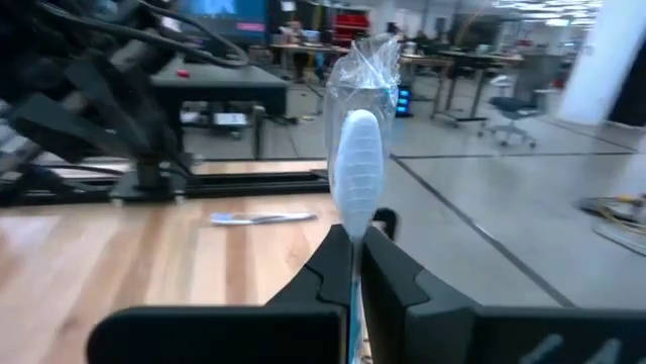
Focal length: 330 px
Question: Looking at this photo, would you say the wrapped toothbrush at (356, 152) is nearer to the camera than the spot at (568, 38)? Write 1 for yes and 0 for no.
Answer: 1

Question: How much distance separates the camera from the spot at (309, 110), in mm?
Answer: 4554 millimeters

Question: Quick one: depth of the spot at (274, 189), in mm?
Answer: 677 millimeters

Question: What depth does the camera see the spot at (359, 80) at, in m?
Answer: 0.095 meters

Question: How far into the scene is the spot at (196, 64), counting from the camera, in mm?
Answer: 1266 millimeters

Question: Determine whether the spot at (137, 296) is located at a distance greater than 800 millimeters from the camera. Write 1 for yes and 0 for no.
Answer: 0

